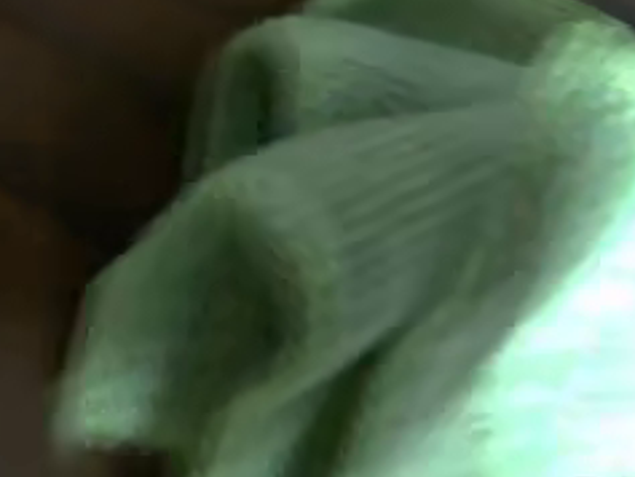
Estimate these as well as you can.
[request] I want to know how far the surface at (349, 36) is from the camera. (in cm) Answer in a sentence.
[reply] The distance between the lens and the surface at (349, 36) is 11.5 cm.
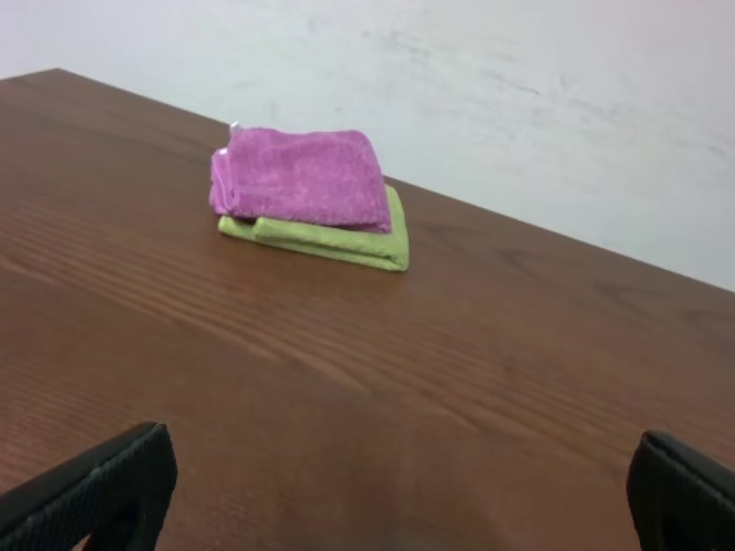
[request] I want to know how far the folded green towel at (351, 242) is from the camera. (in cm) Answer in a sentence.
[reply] The distance between the lens and the folded green towel at (351, 242) is 43.8 cm.
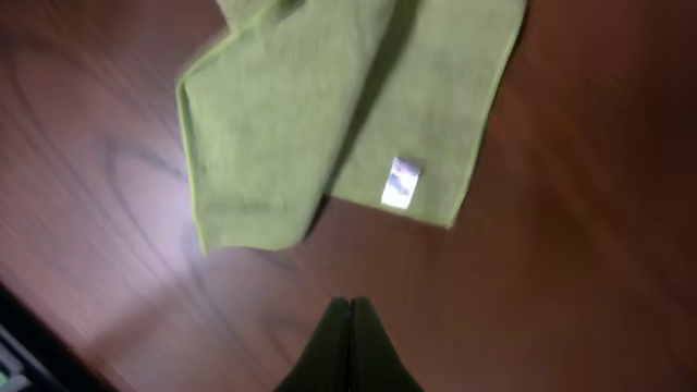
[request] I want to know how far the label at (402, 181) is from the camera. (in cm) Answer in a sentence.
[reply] The distance between the lens and the label at (402, 181) is 26.5 cm.
